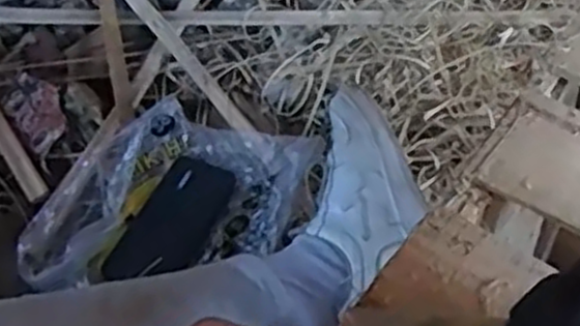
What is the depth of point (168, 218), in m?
0.84
